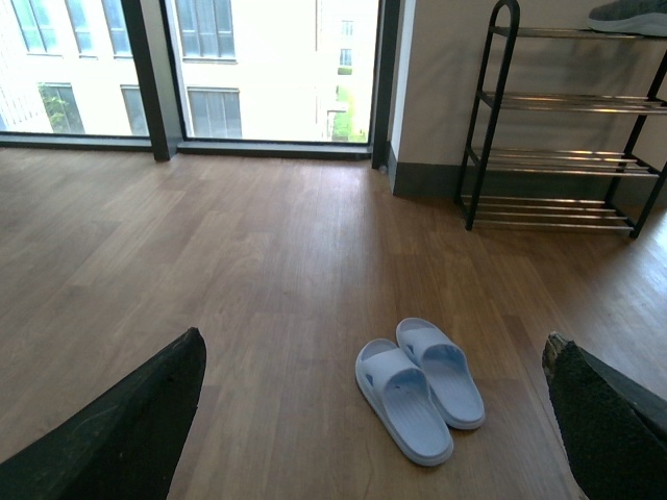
- Which is nearer to the camera, would you say: the spot at 355,247 or the spot at 354,356?
- the spot at 354,356
- Depth to the spot at 122,226, please.
- 120.1 cm
- Looking at this photo, what's the depth of the spot at 452,390?
- 70.3 cm
- does the spot at 78,359 sit further than 30 cm away from the lens
Return a boolean.
- true
- Give me the direct distance from the spot at 287,138 to the spot at 355,247.
- 96.4 cm
- Distance from the spot at 78,359 to the spot at 452,390?
- 67.5 cm
